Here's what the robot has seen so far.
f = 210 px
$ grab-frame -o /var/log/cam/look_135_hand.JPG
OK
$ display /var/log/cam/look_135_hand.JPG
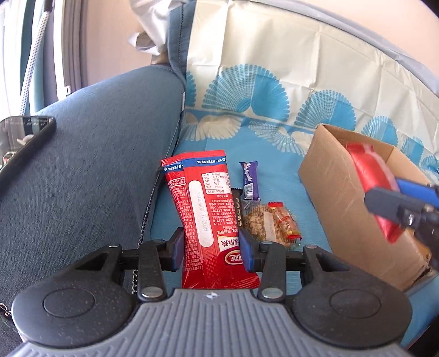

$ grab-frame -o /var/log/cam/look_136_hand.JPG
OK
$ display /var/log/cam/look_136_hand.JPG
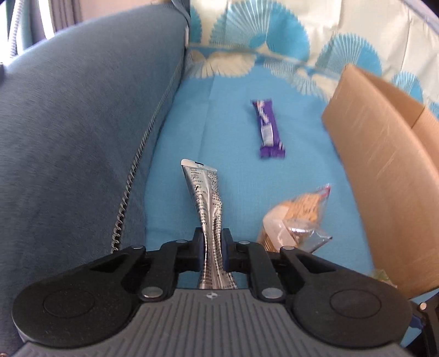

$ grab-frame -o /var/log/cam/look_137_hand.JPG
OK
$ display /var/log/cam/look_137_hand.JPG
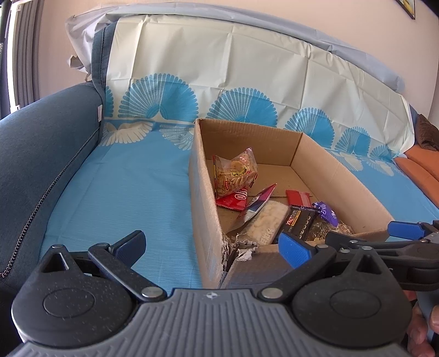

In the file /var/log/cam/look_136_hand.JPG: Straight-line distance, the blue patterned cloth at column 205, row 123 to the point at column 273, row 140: 4 inches.
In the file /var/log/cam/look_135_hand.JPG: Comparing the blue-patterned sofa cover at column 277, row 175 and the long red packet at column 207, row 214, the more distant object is the blue-patterned sofa cover.
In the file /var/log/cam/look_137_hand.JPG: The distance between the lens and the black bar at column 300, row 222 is 12 inches.
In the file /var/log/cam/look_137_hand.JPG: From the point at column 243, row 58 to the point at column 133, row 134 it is 17 inches.
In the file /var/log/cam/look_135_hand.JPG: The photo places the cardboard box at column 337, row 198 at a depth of 11 inches.
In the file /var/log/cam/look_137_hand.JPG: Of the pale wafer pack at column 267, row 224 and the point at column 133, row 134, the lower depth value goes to the pale wafer pack at column 267, row 224.
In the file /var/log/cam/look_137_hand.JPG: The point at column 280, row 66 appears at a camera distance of 25 inches.
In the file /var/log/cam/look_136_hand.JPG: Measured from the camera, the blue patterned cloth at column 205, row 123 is 12 inches away.
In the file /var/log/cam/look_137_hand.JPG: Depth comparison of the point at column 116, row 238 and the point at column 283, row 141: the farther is the point at column 283, row 141.
